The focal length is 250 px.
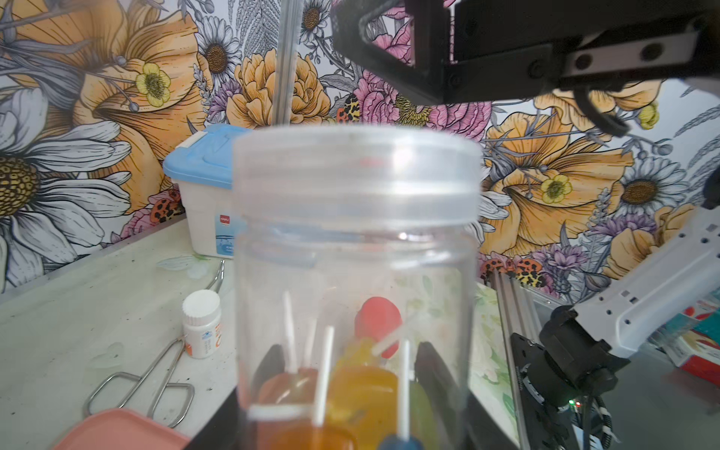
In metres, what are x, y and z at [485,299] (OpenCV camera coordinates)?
(0.317, 0.182, 0.602)

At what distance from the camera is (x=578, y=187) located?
22.38 inches

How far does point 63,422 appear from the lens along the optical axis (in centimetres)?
27.0

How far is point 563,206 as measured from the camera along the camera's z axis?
593mm

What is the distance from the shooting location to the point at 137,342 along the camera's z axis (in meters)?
0.349

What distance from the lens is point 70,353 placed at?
1.050ft

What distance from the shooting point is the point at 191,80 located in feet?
1.683

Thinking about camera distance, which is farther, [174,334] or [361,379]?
[174,334]

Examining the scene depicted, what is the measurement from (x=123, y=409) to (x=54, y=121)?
0.378m

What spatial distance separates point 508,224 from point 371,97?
47.3 centimetres

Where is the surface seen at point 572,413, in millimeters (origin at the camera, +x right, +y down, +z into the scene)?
(352, 293, 402)

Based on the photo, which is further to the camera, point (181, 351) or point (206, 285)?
point (206, 285)

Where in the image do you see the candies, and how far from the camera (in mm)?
[363,385], 71 mm

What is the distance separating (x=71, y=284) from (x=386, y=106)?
27.40 inches

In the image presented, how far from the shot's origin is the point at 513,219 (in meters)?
0.647

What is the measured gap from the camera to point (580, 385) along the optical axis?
1.160ft

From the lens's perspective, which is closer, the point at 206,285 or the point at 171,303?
the point at 171,303

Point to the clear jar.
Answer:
(354, 280)

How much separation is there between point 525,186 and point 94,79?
2.789ft

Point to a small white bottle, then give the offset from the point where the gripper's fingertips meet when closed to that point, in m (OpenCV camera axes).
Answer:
(202,324), offset (-0.190, 0.076, 0.224)
